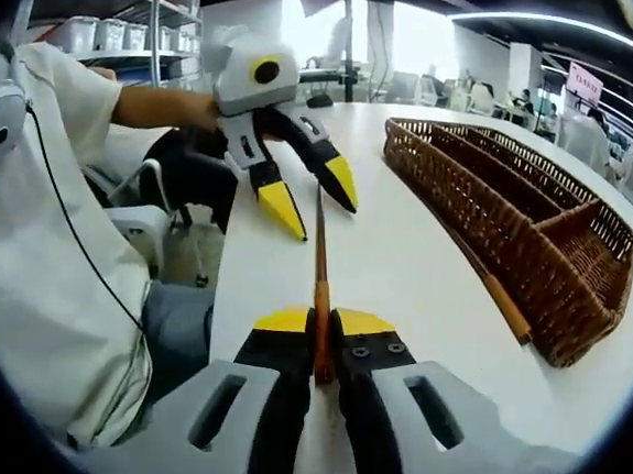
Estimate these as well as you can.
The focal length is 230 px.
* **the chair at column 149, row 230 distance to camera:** 39.2 cm
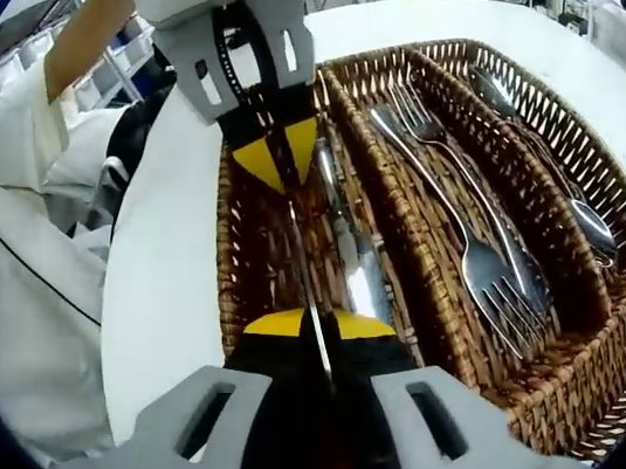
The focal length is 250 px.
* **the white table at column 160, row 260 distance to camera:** 19.0 cm
